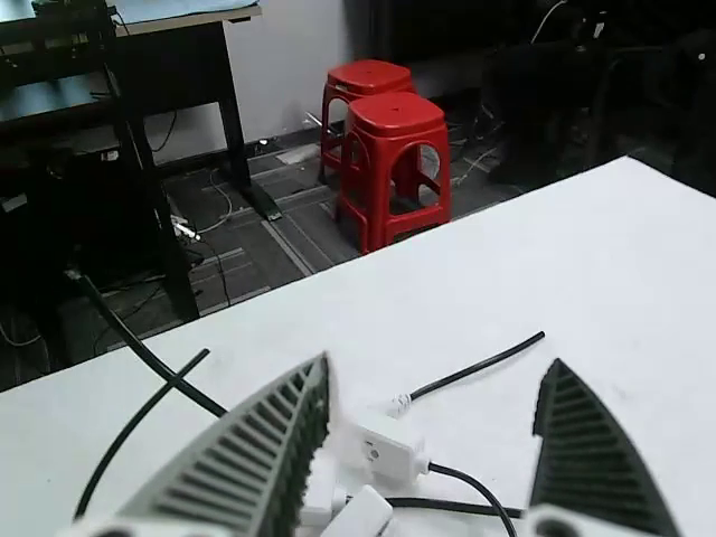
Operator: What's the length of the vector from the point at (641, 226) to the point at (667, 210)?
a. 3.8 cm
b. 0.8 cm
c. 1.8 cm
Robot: a
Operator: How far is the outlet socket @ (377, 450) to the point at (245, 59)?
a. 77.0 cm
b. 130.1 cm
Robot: b
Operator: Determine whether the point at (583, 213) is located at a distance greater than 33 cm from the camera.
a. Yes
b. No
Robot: a
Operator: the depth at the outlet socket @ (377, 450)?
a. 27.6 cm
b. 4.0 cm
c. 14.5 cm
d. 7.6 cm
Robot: a
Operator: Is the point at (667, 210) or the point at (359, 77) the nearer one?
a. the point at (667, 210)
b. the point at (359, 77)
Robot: a
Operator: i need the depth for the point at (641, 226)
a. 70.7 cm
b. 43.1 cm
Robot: b
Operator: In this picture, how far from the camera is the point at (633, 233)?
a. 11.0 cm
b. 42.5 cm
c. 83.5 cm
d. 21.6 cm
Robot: b
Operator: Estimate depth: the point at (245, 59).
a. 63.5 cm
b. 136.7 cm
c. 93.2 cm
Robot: b
